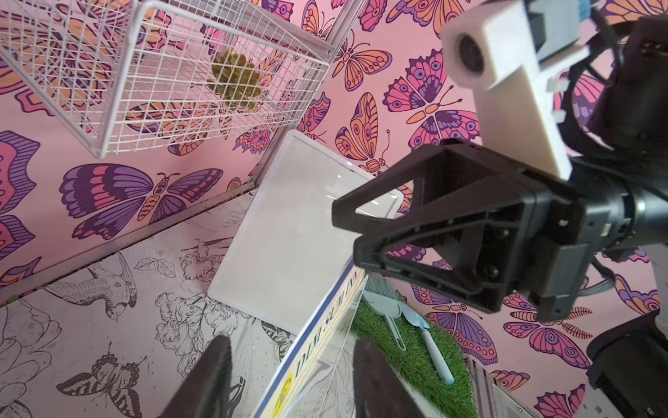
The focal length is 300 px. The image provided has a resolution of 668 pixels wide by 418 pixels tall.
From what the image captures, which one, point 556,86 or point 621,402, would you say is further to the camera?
point 621,402

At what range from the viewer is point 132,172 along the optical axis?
0.437 m

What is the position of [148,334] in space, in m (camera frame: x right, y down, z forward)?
(-0.267, 0.168, 0.417)

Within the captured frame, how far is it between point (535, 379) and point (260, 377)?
69.0cm

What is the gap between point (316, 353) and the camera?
20.5 centimetres

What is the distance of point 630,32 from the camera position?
19.0cm

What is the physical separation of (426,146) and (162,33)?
0.340m

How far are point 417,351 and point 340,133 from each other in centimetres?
51.2

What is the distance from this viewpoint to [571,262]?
160 millimetres

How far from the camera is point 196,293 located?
511 mm

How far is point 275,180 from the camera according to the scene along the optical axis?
0.478 metres

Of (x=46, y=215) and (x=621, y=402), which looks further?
(x=621, y=402)

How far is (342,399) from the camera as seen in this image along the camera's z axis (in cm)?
53.9

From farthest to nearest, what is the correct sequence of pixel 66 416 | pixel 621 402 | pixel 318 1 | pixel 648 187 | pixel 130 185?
pixel 318 1
pixel 130 185
pixel 621 402
pixel 66 416
pixel 648 187

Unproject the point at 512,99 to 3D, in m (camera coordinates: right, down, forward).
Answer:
(0.089, -0.053, 0.162)

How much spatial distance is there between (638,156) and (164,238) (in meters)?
0.609

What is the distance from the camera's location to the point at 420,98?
2.410 feet

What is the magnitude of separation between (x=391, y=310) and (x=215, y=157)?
0.519m

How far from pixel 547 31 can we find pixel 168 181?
0.567m

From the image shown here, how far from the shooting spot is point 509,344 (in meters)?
0.823

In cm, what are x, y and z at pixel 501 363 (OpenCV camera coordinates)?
(40.2, 35.1, 84.3)

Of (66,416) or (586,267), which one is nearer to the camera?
(586,267)

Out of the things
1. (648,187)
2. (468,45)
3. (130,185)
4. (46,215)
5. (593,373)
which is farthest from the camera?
(130,185)
